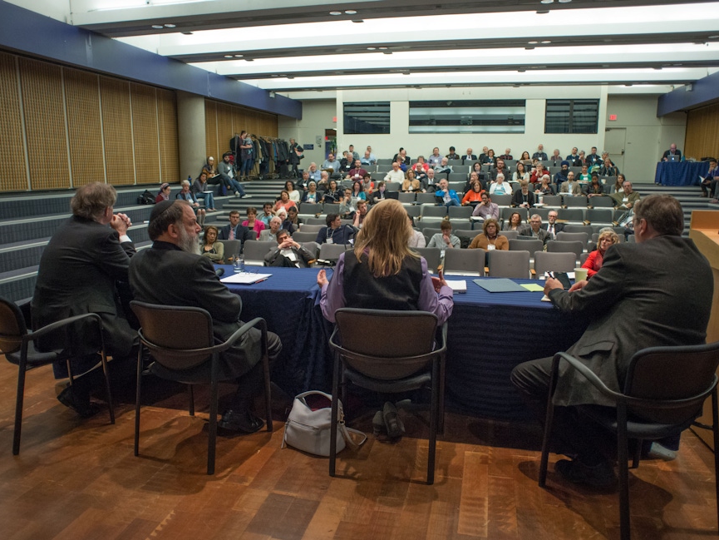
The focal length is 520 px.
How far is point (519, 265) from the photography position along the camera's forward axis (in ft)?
16.9

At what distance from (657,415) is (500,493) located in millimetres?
767

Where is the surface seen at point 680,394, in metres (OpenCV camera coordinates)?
(1.22, 0.48, 1.94)

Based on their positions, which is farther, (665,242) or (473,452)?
(473,452)

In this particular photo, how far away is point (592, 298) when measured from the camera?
2.22m

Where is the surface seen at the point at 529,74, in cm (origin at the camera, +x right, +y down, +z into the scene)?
(459, -526, 1379)

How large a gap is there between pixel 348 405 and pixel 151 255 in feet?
4.70

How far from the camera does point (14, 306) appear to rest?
2.61 meters

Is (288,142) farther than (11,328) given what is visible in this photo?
Yes

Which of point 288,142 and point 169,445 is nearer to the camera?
point 169,445

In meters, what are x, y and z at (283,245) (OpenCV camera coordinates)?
(-0.77, -0.24, 5.22)

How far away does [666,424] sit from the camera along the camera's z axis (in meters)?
2.02

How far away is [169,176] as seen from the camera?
1264 centimetres

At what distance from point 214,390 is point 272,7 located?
659 cm

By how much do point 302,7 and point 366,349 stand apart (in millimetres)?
6500

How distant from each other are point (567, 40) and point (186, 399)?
9.11m

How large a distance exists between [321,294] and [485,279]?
1100 millimetres

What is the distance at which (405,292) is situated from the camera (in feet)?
8.16

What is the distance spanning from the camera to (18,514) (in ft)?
7.22

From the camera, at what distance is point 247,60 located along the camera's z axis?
36.4ft

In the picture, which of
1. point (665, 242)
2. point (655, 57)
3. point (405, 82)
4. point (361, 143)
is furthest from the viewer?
point (361, 143)

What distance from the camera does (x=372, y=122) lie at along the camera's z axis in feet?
55.5

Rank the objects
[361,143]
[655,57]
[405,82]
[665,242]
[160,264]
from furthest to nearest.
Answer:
[361,143] > [405,82] > [655,57] > [160,264] > [665,242]
